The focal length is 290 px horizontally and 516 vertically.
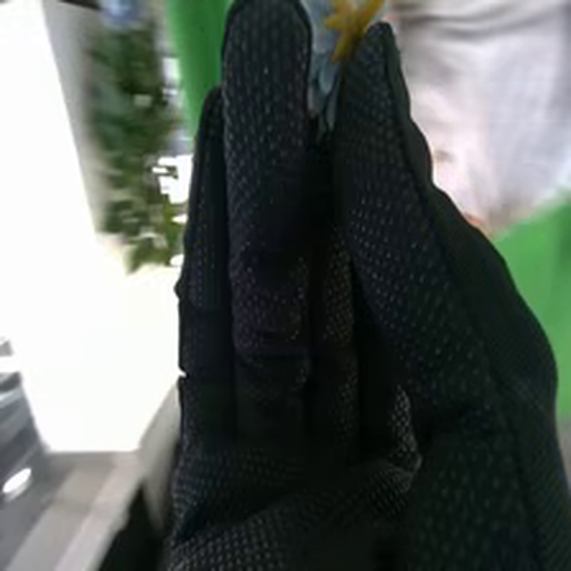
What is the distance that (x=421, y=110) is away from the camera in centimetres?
57.7

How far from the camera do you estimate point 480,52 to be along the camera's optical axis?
0.540 meters

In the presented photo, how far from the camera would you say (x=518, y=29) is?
533mm

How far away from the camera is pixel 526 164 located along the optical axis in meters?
0.600

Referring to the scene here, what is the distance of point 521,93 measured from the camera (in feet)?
1.847

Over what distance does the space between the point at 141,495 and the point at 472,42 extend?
104.42 inches

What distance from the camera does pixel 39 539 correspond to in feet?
7.194

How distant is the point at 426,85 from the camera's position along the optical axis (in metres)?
0.564

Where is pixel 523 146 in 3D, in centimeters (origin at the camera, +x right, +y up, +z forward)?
(48.7, 15.9, 59.0)

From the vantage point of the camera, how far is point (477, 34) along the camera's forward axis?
0.530m

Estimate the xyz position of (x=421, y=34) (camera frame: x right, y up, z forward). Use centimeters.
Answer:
(25.3, 26.6, 54.2)

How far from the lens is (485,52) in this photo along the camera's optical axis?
54.0cm

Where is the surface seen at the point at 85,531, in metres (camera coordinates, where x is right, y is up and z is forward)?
(-1.516, -1.043, 2.131)
